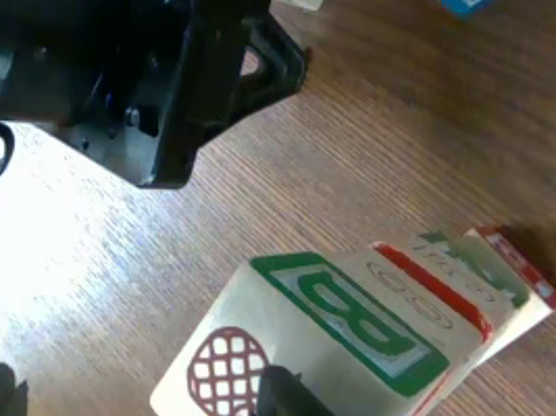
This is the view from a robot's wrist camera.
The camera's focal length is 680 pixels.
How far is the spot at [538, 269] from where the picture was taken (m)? Around 0.231 meters.
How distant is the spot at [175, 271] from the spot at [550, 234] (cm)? Estimated: 14.4 centimeters.
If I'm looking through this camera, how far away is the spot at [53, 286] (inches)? Its depth is about 13.0 inches.
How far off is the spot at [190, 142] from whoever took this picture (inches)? Its depth is about 6.8 inches.
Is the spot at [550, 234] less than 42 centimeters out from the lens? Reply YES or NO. YES
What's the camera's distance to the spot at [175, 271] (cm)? Around 29.5 centimeters.
